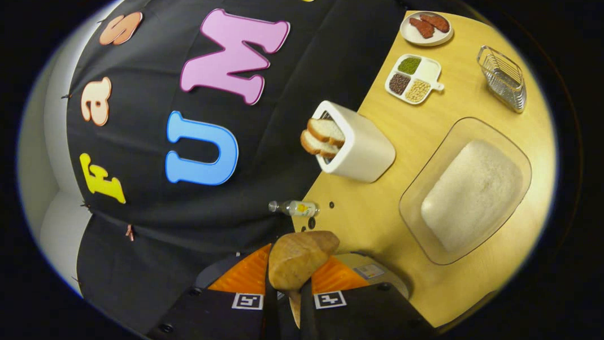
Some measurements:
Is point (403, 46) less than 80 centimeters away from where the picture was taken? Yes
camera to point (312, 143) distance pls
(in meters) The camera is 0.397 meters from point (312, 143).
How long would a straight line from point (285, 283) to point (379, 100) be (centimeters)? Approximately 57.6 centimeters.
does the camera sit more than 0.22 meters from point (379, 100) Yes
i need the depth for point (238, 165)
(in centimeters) Approximately 66.4 centimeters.
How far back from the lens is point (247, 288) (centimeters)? That's 7.2 centimeters.
